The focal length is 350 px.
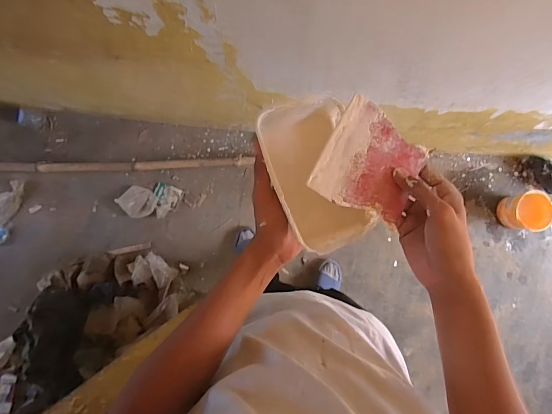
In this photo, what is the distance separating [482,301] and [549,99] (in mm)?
851

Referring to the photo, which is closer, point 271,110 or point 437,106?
point 271,110

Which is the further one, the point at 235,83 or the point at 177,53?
the point at 235,83

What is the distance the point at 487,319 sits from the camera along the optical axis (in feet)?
1.117

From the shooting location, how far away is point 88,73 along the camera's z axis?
3.810 feet

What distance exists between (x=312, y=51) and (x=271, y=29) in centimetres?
11.3

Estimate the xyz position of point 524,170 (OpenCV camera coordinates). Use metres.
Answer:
(1.088, -0.161, 1.409)

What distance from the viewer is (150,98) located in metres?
1.387

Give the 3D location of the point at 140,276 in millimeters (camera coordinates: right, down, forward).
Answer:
(-513, 262, 1450)

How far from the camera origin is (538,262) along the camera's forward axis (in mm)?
1405

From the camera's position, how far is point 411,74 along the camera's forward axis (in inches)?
33.61

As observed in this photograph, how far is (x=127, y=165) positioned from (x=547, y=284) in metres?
1.843

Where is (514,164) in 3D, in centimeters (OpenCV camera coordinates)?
(105.0, -18.9, 141.8)

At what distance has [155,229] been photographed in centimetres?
154.1

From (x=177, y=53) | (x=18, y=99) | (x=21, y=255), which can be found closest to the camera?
(x=177, y=53)

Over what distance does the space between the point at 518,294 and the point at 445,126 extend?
83.5 centimetres

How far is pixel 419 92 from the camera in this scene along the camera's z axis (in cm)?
92.7

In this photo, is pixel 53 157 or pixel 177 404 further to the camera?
pixel 53 157

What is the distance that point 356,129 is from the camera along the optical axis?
0.360 metres

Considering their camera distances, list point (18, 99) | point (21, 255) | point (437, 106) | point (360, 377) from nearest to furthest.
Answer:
1. point (360, 377)
2. point (437, 106)
3. point (18, 99)
4. point (21, 255)

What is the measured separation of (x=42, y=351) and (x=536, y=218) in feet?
5.926

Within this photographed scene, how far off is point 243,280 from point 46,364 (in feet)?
3.737

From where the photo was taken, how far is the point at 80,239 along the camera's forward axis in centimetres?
152.2
